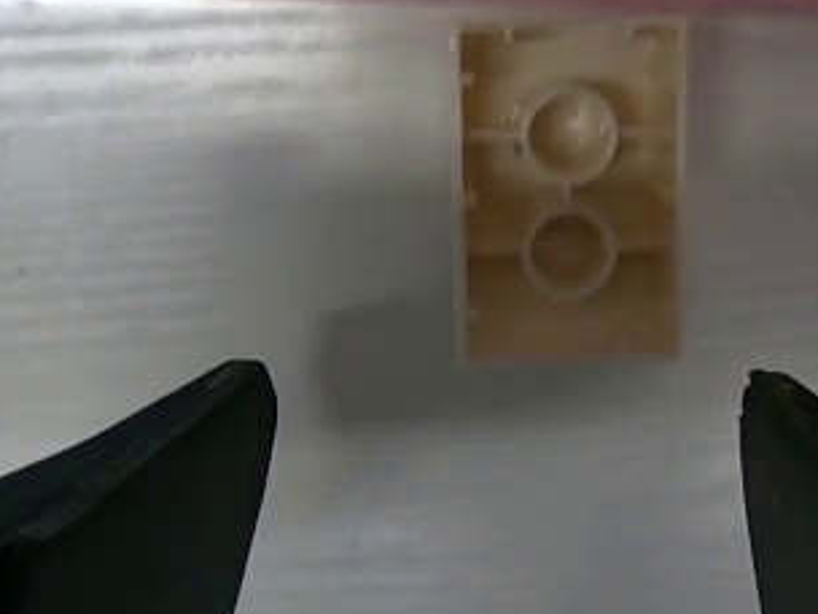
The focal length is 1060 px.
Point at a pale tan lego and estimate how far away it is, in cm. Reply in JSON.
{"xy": [574, 106], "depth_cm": 14.4}
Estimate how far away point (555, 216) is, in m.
0.146
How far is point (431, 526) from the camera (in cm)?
17.7
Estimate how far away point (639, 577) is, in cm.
18.2
